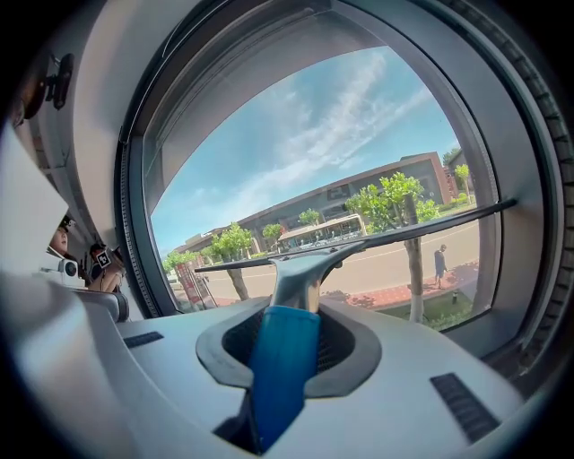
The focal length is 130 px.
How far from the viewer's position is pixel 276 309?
73mm

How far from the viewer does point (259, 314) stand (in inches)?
3.01

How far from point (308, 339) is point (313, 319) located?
0.042 ft

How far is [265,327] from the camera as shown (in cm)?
7.0

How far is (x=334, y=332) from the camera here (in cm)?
7.0

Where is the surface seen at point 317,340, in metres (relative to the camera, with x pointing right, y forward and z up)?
(0.017, 0.071, -0.068)

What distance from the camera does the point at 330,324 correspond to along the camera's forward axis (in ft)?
0.240

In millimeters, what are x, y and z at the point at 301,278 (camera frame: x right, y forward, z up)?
(8, 86, -31)

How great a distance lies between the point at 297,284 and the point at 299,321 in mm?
23

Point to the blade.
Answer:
(359, 244)

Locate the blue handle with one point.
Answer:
[282, 359]

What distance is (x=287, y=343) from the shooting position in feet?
0.215

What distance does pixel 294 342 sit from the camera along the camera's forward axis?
66mm

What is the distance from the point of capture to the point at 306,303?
79mm

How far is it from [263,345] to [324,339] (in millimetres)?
40

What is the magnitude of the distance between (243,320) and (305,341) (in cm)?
3.9
